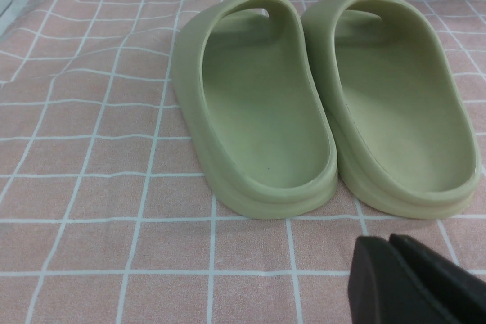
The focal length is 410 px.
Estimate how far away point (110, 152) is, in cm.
30.7
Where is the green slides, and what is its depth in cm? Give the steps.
Location: (320, 114)
Edges: (181, 109), (464, 108)
Apparent span = sqrt((464 - 181)**2 + (109 - 108)**2) = 283 px
Actual span ~ 20.1 cm
Distance = focal length * actual span / apparent span = 410 * 20.1 / 283 = 29.1 cm
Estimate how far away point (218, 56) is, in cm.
37.5
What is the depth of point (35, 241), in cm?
25.2
